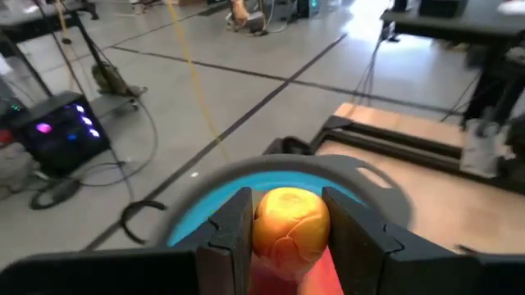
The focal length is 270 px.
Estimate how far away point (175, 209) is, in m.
0.229
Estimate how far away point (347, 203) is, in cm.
8.8
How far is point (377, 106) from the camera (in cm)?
229.1
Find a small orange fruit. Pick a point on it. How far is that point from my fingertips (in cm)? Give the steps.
Where the fingertips would meet: at (289, 196), depth ≈ 11.0 cm
Small orange fruit: at (289, 229), depth ≈ 8.6 cm
Forward = object depth - fingertip depth = 8.6 - 11.0 = -2.4 cm
Right of the fingertips ≈ -0.2 cm
Down from the fingertips ≈ 0.7 cm
Total distance = sqrt(forward^2 + right^2 + down^2) = sqrt((-2.4)^2 + (-0.2)^2 + 0.7^2) = 2.5 cm
